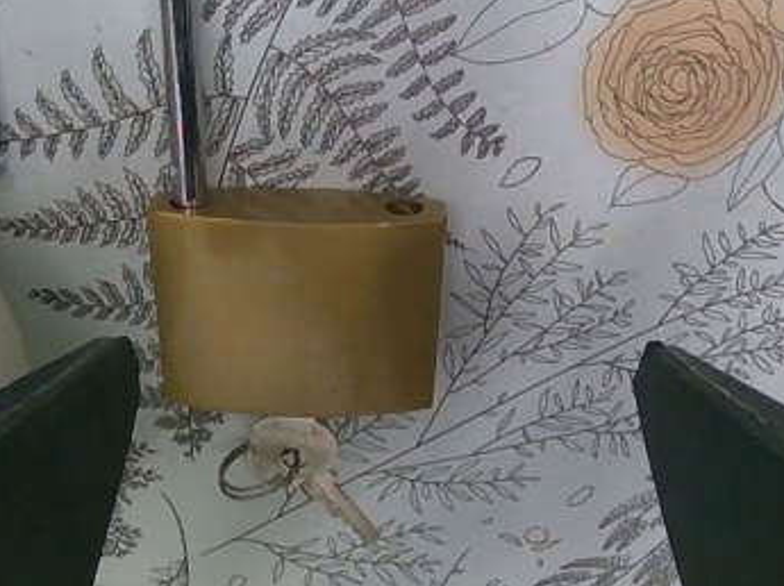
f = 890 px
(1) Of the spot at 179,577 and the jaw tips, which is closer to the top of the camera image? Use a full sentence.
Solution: The jaw tips are nearer the top of the camera image than the spot at 179,577.
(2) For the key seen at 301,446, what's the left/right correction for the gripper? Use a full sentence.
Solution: Relative to the jaws, the side-to-side position of the key seen at 301,446 is 2.1 cm to the left.
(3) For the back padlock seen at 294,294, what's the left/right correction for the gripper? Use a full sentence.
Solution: Relative to the jaws, the side-to-side position of the back padlock seen at 294,294 is 1.8 cm to the left.
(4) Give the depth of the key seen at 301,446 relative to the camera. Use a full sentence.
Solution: The scene depth at the key seen at 301,446 is 20.7 cm.
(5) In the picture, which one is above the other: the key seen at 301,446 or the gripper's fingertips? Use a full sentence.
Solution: The gripper's fingertips appear above the key seen at 301,446 in the picture.
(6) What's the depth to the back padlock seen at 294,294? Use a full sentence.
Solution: The back padlock seen at 294,294 sits 17.1 cm from the camera.
